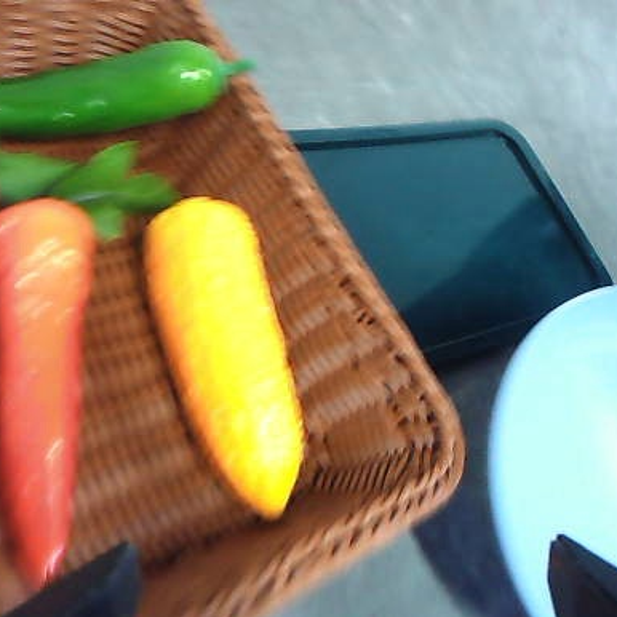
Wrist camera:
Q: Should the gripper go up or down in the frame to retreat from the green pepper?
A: down
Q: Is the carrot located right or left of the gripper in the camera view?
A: left
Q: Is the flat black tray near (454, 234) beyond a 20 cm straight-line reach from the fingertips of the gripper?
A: Yes
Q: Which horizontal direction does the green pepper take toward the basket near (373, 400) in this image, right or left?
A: right
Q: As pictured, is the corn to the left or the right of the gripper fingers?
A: left
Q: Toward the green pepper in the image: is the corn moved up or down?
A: up
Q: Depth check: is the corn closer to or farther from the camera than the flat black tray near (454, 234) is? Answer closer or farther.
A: closer
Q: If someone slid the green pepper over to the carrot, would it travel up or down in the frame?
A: down
